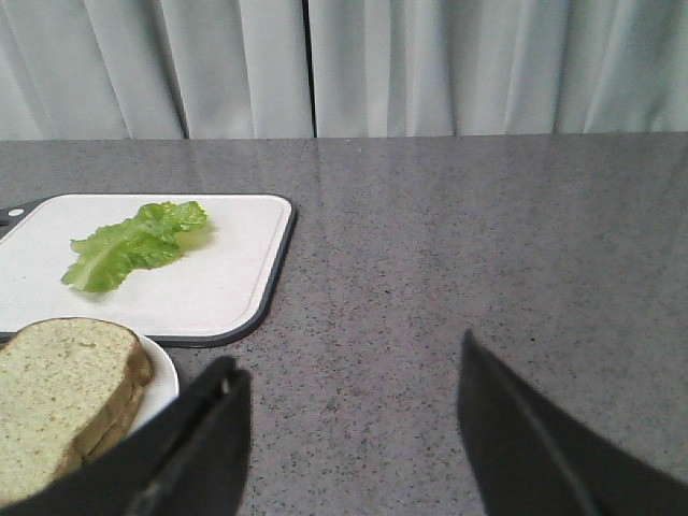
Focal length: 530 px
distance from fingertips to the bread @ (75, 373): 29.9cm.
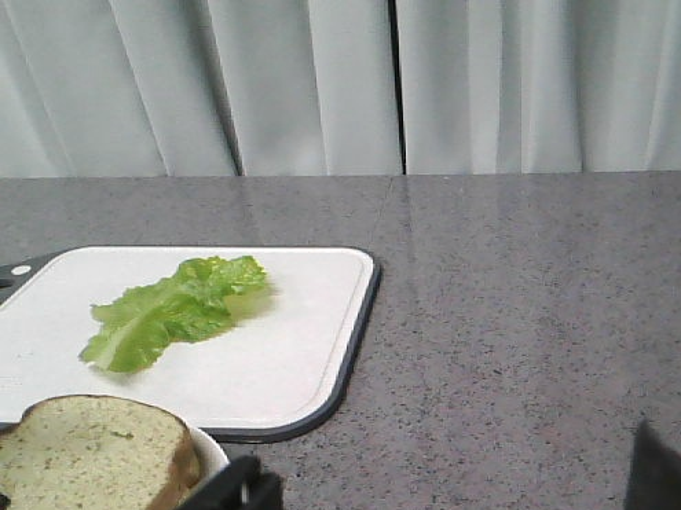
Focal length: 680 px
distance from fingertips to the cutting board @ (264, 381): 37.2cm.
